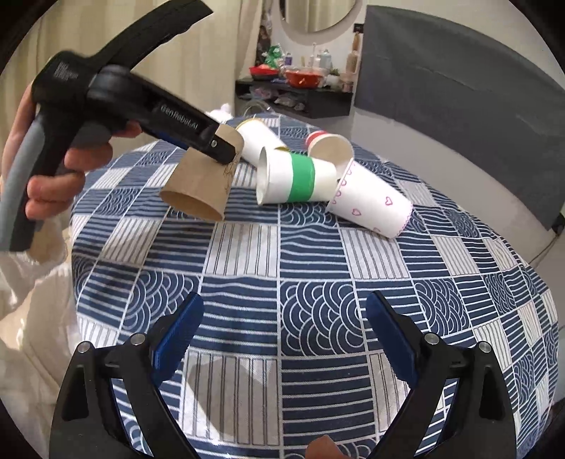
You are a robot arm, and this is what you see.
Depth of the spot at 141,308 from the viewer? 16.1 centimeters
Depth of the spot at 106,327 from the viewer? 13.9 centimeters
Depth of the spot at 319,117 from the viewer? 87.9 centimeters
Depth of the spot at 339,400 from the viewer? 12.2 centimeters
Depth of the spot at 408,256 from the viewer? 22.9 centimeters
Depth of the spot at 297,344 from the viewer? 15.6 centimeters
